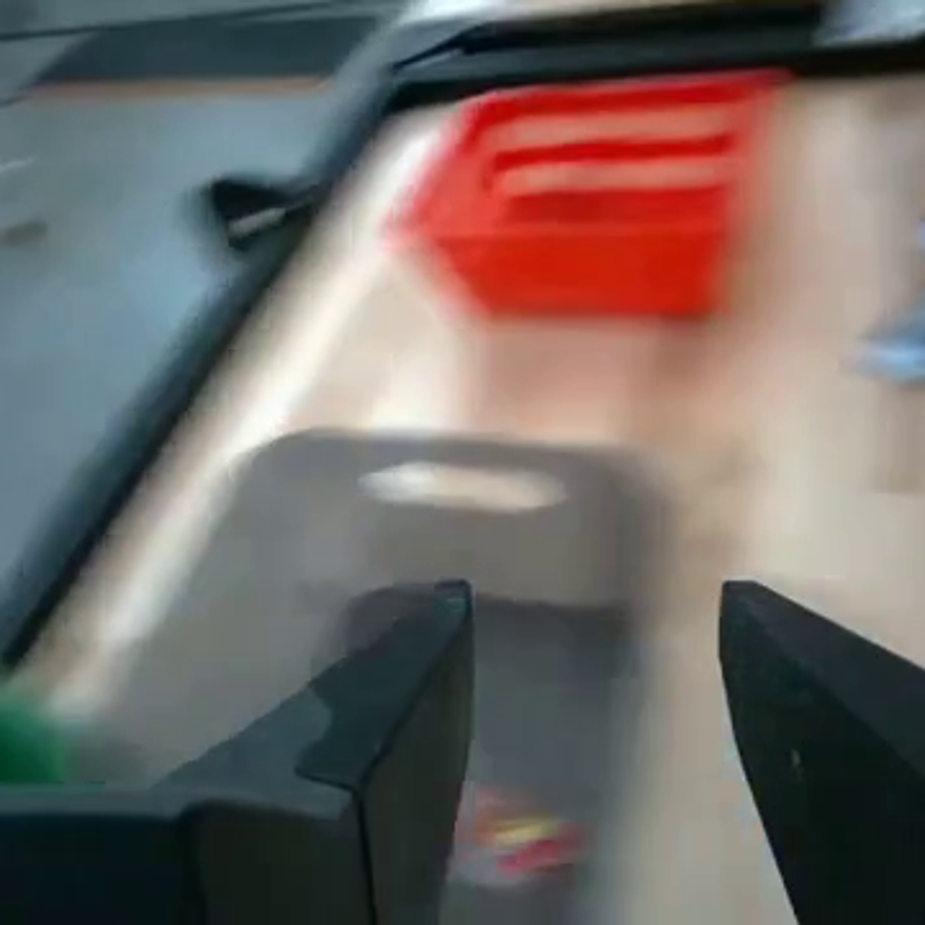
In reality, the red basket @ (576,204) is 0.148 metres wide.
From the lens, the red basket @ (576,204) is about 0.433 metres away.
